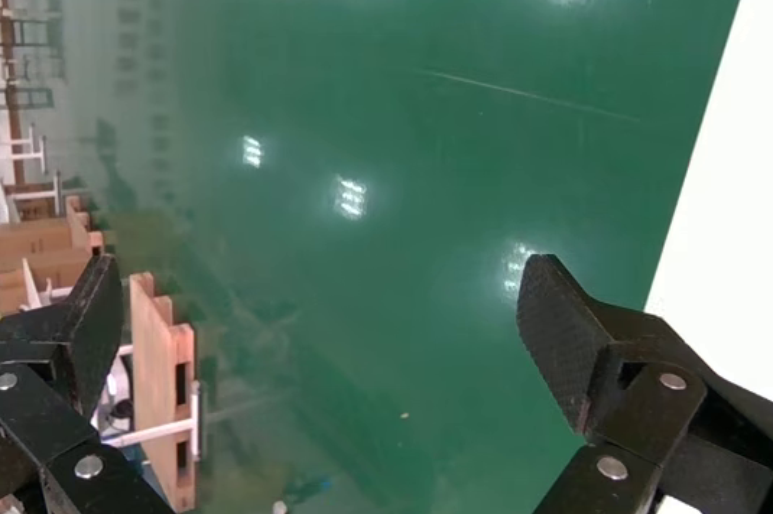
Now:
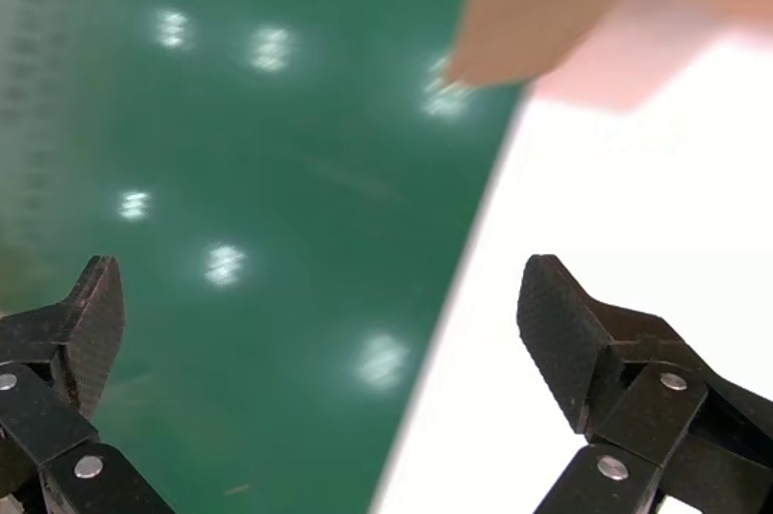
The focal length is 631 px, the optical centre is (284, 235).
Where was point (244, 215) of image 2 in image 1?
[368, 148]
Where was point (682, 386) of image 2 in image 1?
on the gripper
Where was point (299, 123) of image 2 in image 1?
[413, 40]
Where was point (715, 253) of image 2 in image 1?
out of view
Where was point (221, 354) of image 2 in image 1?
[364, 292]
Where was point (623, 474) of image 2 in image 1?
on the gripper
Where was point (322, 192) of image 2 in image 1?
[448, 111]
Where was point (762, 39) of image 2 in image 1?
out of view
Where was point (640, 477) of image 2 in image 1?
on the gripper
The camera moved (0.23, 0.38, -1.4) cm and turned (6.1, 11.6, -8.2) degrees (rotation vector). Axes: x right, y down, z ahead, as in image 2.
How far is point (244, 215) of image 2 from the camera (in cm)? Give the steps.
In image 1: (368, 148)
Lens distortion: small
Without the rotation = (368, 148) rotated by (-6.1, -11.6, 8.2) degrees = (246, 220)
Parallax in y = 220 - 215 = 5 px, too small to triangulate
Depth by eye: about 50.4 cm
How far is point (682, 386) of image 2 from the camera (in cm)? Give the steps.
In image 1: it moves with the camera, so can't triangulate
Depth by eye: about 10.2 cm
